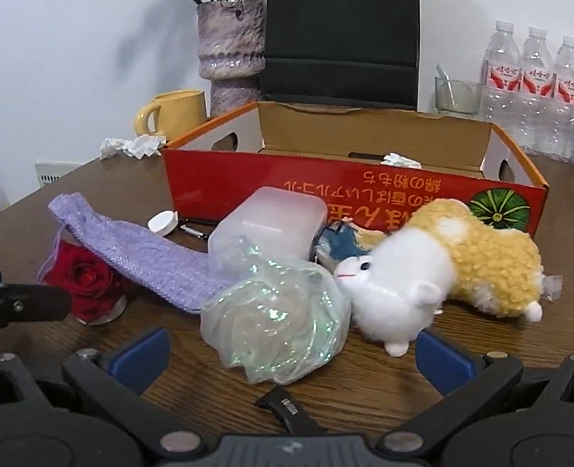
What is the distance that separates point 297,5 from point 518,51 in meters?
0.380

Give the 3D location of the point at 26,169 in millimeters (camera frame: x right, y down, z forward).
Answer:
(-1007, -252, 1198)

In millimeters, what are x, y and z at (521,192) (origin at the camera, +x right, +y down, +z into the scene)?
(176, -32, 245)

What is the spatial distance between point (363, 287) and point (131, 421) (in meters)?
0.158

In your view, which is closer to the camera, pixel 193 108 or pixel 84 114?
pixel 193 108

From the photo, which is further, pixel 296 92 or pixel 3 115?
pixel 3 115

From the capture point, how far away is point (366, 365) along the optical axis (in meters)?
0.198

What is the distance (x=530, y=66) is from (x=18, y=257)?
756 millimetres

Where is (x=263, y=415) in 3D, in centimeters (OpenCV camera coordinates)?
(-1.2, 9.0, 17.3)

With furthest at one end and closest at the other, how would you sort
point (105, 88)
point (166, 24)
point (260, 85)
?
point (105, 88)
point (166, 24)
point (260, 85)

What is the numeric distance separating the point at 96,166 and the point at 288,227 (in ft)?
1.401

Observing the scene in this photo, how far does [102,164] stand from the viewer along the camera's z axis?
1.774 feet

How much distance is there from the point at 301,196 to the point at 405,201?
8.1cm

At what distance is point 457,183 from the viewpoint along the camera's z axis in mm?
259

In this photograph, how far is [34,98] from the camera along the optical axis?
39.78 inches

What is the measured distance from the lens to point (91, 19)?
802mm

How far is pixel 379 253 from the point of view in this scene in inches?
8.49

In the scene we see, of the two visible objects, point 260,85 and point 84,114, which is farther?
point 84,114

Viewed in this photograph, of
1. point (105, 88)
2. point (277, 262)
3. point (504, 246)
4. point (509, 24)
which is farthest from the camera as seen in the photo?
point (105, 88)

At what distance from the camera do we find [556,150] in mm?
544

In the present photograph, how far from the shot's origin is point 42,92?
3.232 feet

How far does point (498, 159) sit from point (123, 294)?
40.8 cm

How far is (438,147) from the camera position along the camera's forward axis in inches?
18.13
